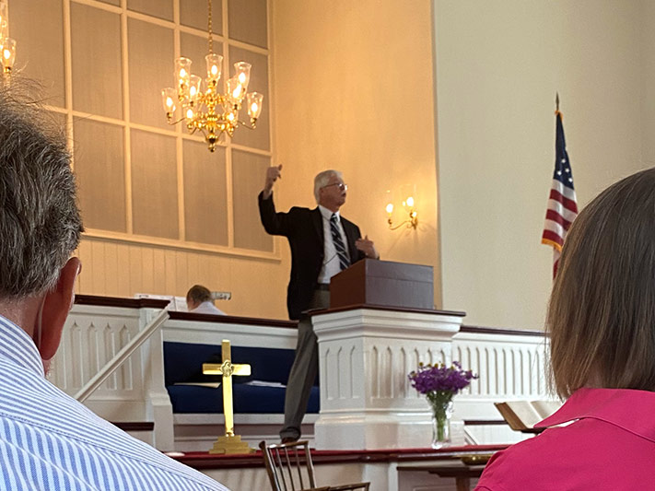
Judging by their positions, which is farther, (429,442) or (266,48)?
(266,48)

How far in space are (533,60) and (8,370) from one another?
11.3m

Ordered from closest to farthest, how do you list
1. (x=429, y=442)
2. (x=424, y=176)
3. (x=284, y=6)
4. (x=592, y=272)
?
(x=592, y=272) → (x=429, y=442) → (x=424, y=176) → (x=284, y=6)

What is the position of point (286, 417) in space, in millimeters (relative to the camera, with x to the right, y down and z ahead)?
(-251, 1044, 6287)

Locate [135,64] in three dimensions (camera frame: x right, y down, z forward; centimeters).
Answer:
(-215, -203, 1163)

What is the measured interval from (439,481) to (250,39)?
26.6 ft

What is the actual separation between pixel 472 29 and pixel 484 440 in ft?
15.9

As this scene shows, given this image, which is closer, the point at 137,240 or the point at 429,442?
the point at 429,442

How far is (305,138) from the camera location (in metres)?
12.4

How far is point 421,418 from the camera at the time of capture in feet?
20.4

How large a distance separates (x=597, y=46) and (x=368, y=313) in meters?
7.41

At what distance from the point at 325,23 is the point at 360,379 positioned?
23.4 ft

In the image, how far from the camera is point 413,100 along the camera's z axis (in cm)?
1100

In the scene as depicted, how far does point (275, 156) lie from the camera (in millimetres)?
12783

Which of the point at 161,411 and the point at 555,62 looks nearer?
the point at 161,411

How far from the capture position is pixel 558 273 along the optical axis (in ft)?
3.85

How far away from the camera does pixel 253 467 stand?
5125 mm

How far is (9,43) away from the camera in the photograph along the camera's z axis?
814cm

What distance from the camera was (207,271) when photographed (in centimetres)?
1187

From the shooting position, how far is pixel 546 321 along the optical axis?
4.05ft

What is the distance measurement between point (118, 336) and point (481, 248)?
483 cm

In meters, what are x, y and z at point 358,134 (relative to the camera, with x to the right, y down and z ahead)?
(0.35, -1.25, 11.63)

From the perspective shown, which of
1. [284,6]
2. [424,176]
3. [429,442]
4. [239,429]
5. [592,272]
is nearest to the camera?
[592,272]
